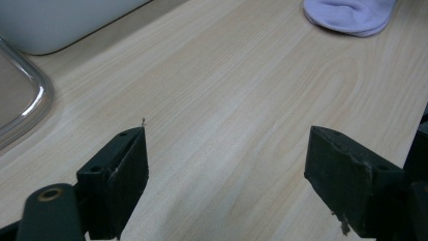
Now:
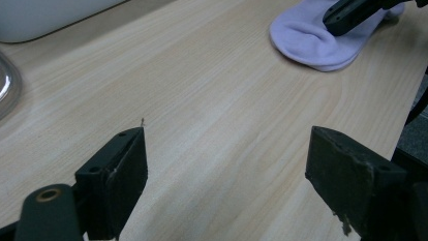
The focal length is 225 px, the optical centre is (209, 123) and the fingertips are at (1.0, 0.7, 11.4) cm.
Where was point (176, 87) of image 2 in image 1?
[192, 83]
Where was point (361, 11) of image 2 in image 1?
out of view
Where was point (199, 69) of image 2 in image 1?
[213, 65]
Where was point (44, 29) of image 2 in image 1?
[68, 40]
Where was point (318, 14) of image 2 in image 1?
out of view
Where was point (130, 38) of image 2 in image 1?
[146, 41]
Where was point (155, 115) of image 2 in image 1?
[174, 110]
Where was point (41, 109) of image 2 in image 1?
[72, 111]
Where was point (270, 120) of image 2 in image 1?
[286, 108]
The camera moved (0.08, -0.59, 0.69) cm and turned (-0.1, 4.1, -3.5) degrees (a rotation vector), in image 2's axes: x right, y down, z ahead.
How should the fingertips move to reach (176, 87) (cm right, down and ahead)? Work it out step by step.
Same point in image 1: (192, 83)
Lens distortion: small
Without the rotation = (192, 83) rotated by (0.1, -4.1, 3.5) degrees = (178, 81)
Parallax in y = 81 - 87 = -6 px, too small to triangulate
Depth ≈ 17.5 cm
Right of the camera = (x - centre x) · depth / focal length = (176 - 209) · 17.5 / 225 = -2.6 cm
Down from the camera = (y - centre y) · depth / focal length = (87 - 123) · 17.5 / 225 = -2.8 cm
From the fingertips = (right, down, depth) - fingertips = (-2.6, -2.8, 17.5) - (1.0, 0.7, 11.4) = (-3.6, -3.5, 6.1) cm
Between the fingers? no
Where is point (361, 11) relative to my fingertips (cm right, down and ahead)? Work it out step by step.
Same point in image 1: out of view, so can't triangulate
Depth ≈ 19.8 cm
Right of the camera = (x - centre x) · depth / focal length = (361 - 209) · 19.8 / 225 = 13.4 cm
Down from the camera = (y - centre y) · depth / focal length = (11 - 123) · 19.8 / 225 = -9.9 cm
From the fingertips = (right, down, depth) - fingertips = (13.4, -9.9, 19.8) - (1.0, 0.7, 11.4) = (12.4, -10.6, 8.4) cm
Between the fingers? no
